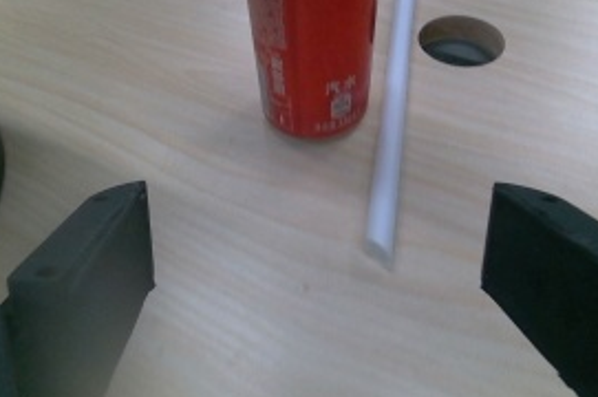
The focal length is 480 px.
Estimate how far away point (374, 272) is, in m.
0.203
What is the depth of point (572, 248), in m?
0.076
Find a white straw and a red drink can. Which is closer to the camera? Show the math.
White straw: pixel (389, 124), depth ≈ 24.7 cm
Red drink can: pixel (314, 16), depth ≈ 19.4 cm
Compare the depths: 19.4 < 24.7
Closer: red drink can
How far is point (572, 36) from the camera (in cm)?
28.3
